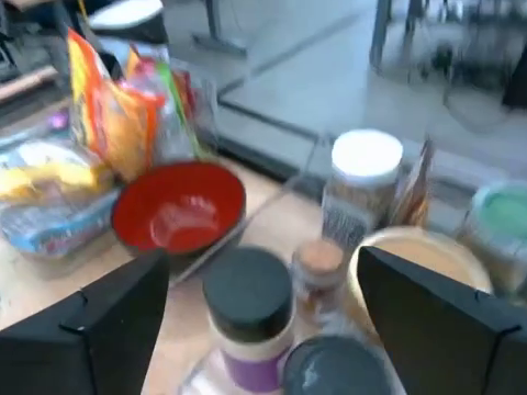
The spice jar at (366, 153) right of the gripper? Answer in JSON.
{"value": true}
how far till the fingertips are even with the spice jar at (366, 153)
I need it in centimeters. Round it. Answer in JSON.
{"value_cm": 14}
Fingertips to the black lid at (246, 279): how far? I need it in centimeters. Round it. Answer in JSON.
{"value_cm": 7}
